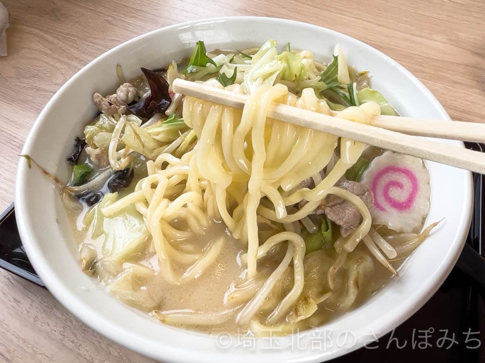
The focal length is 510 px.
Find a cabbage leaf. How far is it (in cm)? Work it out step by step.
Pixel: (116, 230)
Endpoints: (91, 208), (141, 252)
Size in pixels = √((141 − 91)² + (252 − 208)²) = 67 px
Real size ≈ 3.1 cm
Distance from the camera = focal length × real size ÷ size in pixels = 510 × 3.1 ÷ 67 = 23.6 cm
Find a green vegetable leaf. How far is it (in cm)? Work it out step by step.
Pixel: (376, 99)
Endpoints: (359, 91), (395, 113)
Size in pixels = √((395 − 359)² + (113 − 91)²) = 42 px
Real size ≈ 2.3 cm
Distance from the camera = focal length × real size ÷ size in pixels = 510 × 2.3 ÷ 42 = 27.9 cm
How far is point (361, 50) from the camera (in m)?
0.291
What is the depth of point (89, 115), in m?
0.276
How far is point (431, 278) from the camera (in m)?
0.203
